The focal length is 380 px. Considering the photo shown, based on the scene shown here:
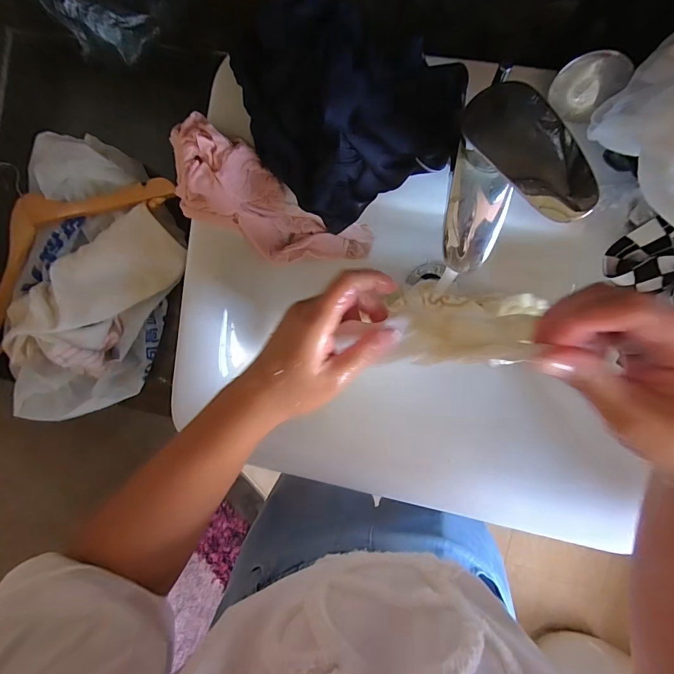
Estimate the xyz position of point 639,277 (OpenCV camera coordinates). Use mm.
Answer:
(278, -54, 345)

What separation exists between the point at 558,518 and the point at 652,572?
0.436ft

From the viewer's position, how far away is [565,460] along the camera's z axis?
368 mm

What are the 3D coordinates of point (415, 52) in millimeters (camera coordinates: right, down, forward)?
(63, -228, 301)

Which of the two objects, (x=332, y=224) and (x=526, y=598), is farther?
(x=526, y=598)

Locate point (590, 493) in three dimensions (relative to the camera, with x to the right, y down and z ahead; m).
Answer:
(0.237, 0.147, 0.351)

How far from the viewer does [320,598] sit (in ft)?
0.799

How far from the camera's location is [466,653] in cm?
20.8

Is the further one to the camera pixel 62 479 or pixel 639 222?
pixel 62 479

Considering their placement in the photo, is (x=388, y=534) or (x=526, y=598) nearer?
(x=388, y=534)

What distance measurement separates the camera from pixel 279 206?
403 millimetres

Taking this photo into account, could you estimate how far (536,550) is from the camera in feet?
3.721

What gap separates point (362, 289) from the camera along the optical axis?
0.813 feet

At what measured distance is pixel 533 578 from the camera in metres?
1.131

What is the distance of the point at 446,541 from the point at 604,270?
32.8cm

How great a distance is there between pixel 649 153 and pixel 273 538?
1.617 feet

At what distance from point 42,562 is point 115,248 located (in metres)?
0.341

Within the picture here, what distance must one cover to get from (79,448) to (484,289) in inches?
27.15

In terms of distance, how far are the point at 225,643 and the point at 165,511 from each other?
8.7 cm

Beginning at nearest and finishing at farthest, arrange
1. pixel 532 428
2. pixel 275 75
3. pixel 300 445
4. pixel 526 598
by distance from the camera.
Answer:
pixel 275 75 → pixel 532 428 → pixel 300 445 → pixel 526 598

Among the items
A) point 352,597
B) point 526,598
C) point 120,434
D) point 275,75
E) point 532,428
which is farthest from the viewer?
point 526,598

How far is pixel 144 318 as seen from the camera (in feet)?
1.648

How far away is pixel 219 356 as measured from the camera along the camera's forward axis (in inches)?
18.00
